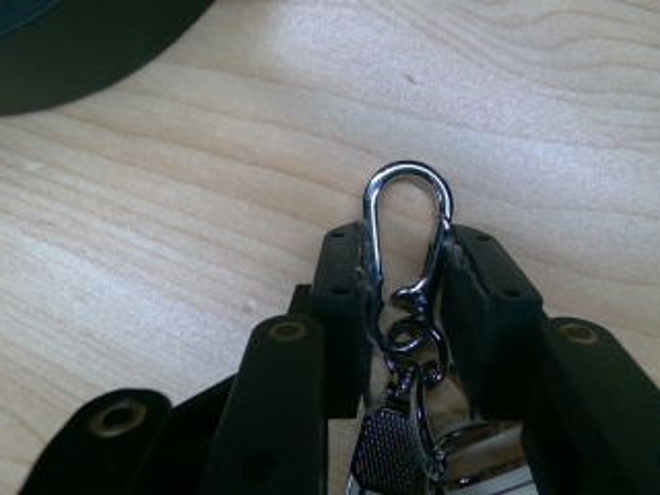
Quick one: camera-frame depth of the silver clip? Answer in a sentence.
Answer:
The silver clip has a depth from the camera of 107 mm.
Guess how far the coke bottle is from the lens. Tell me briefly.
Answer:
I can't find the coke bottle in this picture.
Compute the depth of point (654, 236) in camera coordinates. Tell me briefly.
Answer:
The depth of point (654, 236) is 102 mm.
